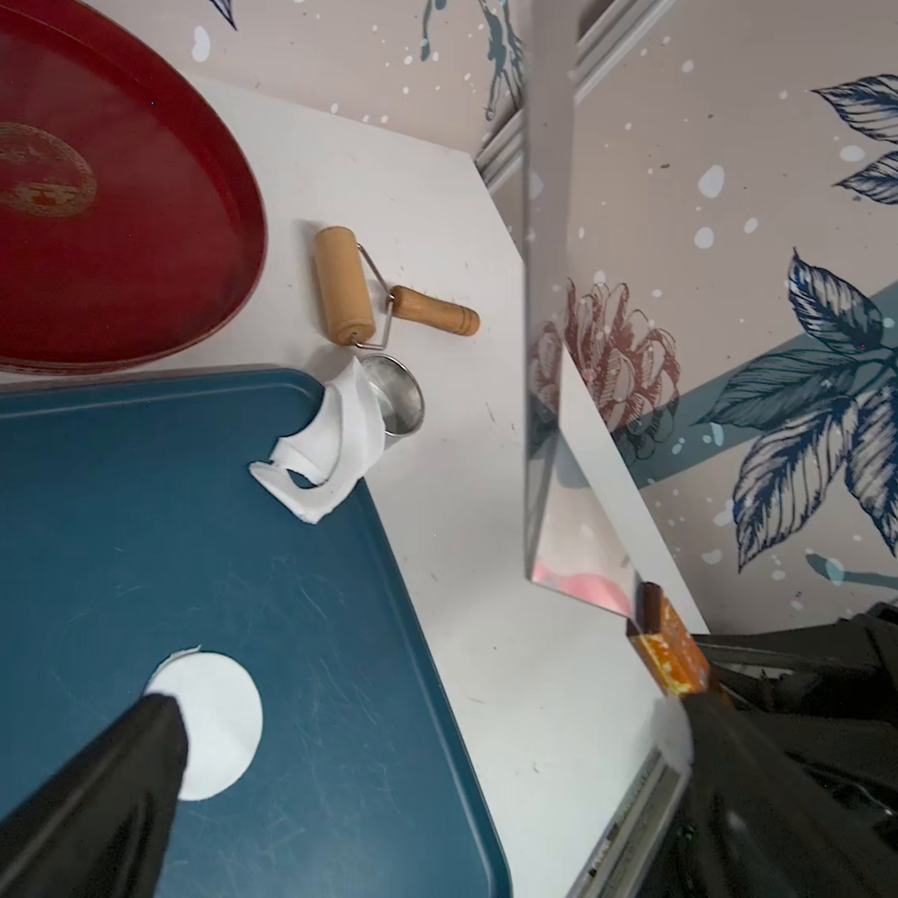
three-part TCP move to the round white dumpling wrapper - left 11cm; down 18cm; forward 12cm
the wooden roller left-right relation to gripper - left
